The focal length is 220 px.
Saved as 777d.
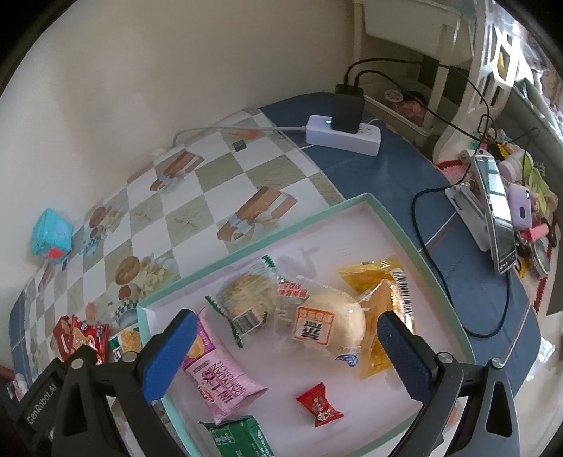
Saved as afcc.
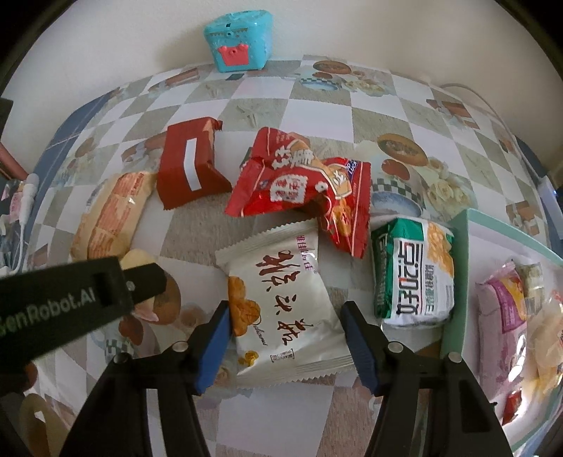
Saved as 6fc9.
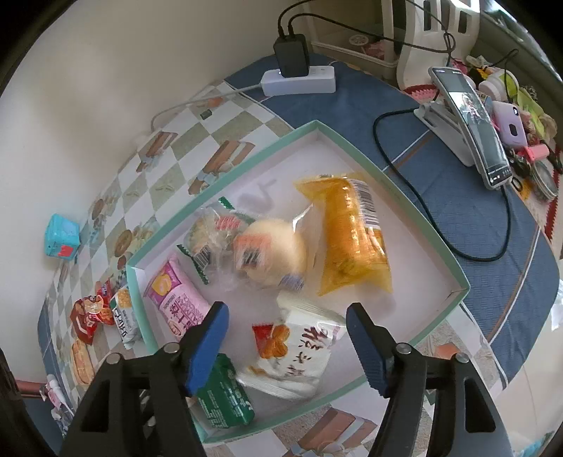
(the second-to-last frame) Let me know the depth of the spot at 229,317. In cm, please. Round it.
11 cm
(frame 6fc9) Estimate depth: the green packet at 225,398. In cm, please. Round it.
15 cm
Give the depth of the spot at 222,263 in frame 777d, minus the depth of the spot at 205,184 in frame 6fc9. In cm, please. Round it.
-5 cm
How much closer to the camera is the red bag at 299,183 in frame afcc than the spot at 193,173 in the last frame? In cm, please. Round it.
17 cm
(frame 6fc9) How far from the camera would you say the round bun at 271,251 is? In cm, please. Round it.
16 cm
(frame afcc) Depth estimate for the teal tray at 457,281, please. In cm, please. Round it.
10 cm
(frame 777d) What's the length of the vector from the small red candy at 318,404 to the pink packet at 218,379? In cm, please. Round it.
9 cm
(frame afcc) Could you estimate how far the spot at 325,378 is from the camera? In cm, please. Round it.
11 cm
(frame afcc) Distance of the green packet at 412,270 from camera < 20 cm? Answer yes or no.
yes
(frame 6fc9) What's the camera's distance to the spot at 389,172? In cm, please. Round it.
21 cm
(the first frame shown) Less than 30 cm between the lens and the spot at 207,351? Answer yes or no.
yes
